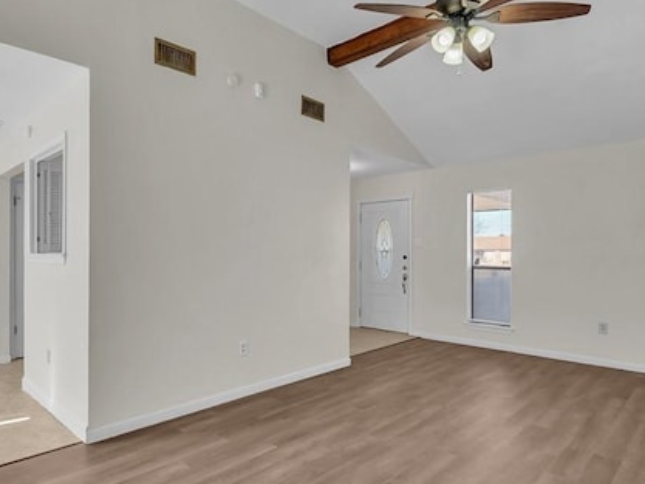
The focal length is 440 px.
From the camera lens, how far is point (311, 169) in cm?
472

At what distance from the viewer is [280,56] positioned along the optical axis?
439 centimetres

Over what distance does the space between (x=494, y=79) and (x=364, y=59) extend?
4.55ft

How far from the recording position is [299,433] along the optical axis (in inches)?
123

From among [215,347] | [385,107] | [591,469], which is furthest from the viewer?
[385,107]

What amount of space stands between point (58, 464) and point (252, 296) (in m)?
1.97

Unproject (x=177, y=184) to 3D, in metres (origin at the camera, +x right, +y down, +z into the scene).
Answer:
(-1.15, -0.44, 3.44)

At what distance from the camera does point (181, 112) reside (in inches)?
138

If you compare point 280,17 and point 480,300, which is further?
point 480,300

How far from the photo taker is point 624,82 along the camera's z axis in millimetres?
4515

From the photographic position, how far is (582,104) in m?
4.90

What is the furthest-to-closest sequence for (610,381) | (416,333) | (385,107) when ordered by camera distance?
(416,333)
(385,107)
(610,381)

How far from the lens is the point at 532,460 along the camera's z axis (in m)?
2.81

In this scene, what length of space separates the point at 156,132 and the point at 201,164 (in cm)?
43

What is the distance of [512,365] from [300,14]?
4.43m

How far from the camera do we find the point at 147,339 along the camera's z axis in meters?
3.21

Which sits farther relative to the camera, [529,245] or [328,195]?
[529,245]

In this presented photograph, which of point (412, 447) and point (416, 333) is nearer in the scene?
point (412, 447)

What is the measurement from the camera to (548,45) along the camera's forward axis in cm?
432

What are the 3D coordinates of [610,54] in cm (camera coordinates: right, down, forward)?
(259, -168, 425)

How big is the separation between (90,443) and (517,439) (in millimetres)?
2969

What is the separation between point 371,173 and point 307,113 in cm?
270

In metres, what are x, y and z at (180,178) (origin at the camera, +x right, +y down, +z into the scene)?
(-1.13, -0.49, 3.46)
